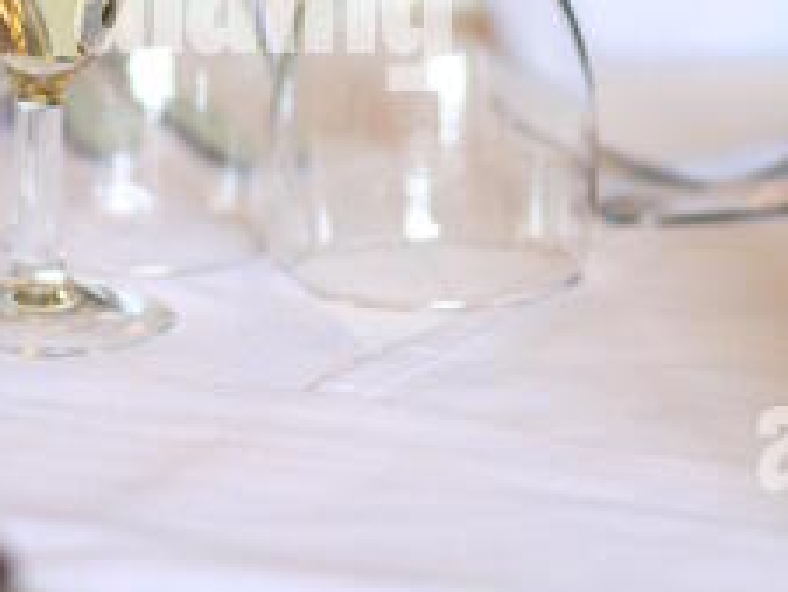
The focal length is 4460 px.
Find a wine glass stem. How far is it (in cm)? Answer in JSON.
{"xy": [36, 201], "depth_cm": 97.2}
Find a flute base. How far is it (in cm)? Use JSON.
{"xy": [36, 320], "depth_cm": 94.9}
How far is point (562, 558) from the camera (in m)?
0.810
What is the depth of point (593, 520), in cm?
82.8
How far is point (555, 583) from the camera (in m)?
0.798
